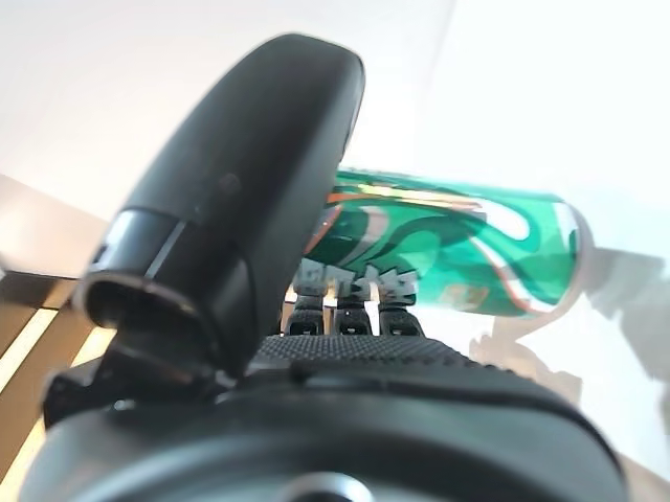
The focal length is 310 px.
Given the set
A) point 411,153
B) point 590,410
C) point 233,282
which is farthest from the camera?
point 411,153

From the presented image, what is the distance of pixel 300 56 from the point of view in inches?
2.99

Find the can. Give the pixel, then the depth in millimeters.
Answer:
(462, 245), 131 millimeters

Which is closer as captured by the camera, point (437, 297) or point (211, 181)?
point (211, 181)

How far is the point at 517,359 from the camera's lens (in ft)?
0.550

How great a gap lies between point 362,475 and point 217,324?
0.029 m

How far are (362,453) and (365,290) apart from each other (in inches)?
3.55

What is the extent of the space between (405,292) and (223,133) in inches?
4.00

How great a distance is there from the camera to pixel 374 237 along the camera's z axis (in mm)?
125

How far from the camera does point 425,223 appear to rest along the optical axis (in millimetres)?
128

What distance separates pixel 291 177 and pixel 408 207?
0.078 m

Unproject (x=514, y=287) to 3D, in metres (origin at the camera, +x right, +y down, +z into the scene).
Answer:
(0.088, 0.016, 0.136)

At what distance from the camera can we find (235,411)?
0.158 feet

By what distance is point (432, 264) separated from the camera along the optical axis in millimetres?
131

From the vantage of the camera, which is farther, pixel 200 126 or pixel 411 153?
pixel 411 153

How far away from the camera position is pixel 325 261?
127 millimetres

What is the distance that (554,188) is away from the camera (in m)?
0.157

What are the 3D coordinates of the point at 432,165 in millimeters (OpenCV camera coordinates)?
(127, -86, 325)
